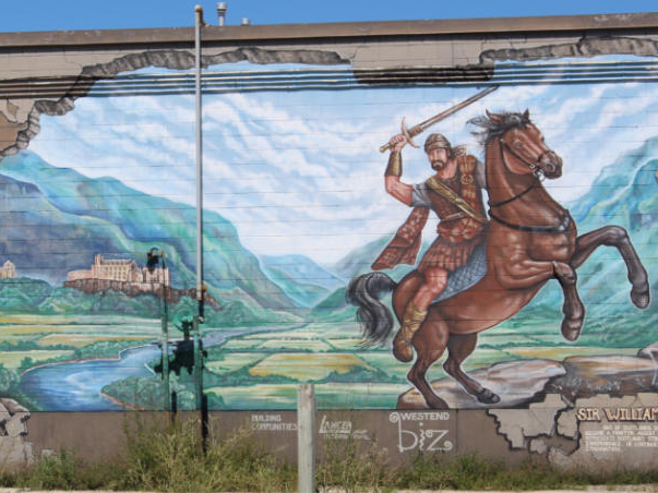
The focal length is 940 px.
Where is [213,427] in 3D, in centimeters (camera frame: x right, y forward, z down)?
(-170, 1370, 265)

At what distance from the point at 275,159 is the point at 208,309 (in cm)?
245

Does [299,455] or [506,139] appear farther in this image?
[506,139]

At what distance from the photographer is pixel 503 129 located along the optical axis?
1391 cm

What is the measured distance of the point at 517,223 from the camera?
13.7m

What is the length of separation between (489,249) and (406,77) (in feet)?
9.35

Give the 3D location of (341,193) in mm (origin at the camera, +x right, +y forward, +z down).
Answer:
(179, 13963, -788)

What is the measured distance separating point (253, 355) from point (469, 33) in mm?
5764

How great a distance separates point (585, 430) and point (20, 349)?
8.41 meters

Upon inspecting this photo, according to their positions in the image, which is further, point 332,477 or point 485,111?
point 485,111

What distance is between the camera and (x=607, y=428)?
13.4 m

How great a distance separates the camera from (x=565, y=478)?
1317 centimetres

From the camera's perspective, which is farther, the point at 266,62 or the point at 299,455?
the point at 266,62

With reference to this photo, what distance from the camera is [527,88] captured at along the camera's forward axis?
1399 cm

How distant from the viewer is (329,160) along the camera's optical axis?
14.1m

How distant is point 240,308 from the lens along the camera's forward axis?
1386 cm

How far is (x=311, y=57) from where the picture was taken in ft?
46.5

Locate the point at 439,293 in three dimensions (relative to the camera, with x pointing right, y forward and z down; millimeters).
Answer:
(1614, 13707, 695)

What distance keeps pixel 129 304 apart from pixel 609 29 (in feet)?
27.0

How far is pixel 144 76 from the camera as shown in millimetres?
14282

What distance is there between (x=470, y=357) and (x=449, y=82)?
13.5 feet
